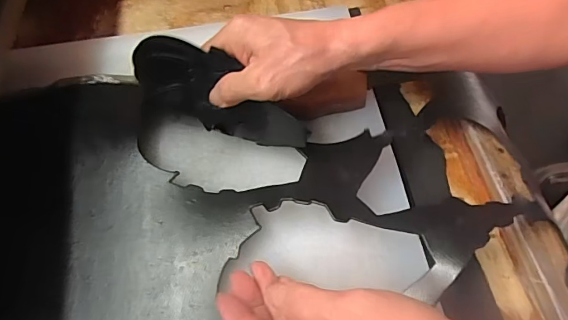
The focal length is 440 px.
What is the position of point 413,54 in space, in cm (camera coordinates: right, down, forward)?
(10.3, -8.4, 34.9)

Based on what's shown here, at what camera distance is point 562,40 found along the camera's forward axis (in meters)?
0.338

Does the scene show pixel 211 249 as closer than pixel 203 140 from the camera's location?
Yes

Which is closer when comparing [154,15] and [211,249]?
[211,249]

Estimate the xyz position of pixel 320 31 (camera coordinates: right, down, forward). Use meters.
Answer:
(0.028, -0.098, 0.335)

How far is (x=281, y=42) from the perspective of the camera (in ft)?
1.085

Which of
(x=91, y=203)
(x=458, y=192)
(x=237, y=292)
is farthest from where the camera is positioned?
(x=458, y=192)

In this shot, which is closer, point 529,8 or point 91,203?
point 529,8

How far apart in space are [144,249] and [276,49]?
0.616ft

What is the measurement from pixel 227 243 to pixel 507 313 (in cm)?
22.6

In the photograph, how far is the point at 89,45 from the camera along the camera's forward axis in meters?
0.520

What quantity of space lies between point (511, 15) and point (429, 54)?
6.4cm

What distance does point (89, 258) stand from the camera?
35.5 cm

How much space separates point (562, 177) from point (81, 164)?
0.459m

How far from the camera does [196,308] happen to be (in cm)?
32.7

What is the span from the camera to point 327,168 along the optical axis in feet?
1.181

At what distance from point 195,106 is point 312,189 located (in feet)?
0.428

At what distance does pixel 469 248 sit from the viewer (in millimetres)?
319

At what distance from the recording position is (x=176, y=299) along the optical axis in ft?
1.087

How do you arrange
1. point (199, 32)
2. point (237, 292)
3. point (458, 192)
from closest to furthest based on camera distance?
point (237, 292) < point (458, 192) < point (199, 32)

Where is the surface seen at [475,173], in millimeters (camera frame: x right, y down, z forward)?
(185, 13, 426)

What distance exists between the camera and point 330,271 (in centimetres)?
34.1
